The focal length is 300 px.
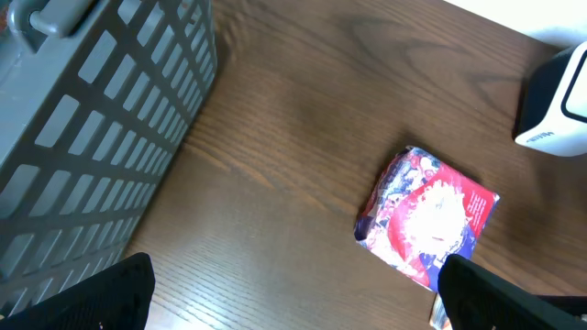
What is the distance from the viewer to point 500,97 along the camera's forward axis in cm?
42.3

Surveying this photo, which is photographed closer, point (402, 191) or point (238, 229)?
point (402, 191)

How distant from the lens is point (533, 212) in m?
0.399

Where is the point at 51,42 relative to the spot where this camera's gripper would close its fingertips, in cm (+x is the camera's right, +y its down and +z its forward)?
(-10.5, -8.7, 3.2)

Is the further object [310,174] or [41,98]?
[310,174]

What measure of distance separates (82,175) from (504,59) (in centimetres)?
53.1

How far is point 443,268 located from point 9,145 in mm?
171

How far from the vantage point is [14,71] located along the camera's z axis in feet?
0.407

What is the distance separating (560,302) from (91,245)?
15.20 inches

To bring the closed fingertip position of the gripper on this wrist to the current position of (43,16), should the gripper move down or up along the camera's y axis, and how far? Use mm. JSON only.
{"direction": "up", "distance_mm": 94}

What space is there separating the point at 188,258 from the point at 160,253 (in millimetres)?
35

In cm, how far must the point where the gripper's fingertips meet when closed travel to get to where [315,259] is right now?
28.7

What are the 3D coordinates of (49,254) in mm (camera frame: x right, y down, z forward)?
(-151, 54, 181)

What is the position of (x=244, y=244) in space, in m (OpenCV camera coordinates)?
(-0.063, 0.097, 0.366)

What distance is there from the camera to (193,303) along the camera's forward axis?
0.351 metres

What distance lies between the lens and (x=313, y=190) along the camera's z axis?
383 mm

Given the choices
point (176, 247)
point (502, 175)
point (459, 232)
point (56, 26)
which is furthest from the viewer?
point (502, 175)

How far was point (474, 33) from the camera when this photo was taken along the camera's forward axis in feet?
1.432

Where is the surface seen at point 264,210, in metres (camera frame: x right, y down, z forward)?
(-0.039, 0.056, 0.374)

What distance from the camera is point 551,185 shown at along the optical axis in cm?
40.7

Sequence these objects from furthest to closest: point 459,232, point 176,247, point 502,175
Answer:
1. point 502,175
2. point 176,247
3. point 459,232

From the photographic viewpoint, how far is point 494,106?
0.420m

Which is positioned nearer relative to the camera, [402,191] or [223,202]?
[402,191]

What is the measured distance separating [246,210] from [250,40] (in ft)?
0.759

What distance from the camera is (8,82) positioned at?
0.405 ft

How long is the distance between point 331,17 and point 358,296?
1.241 feet

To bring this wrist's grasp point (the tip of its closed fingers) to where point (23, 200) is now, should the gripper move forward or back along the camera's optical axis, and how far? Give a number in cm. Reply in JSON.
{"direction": "forward", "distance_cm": 4.5}
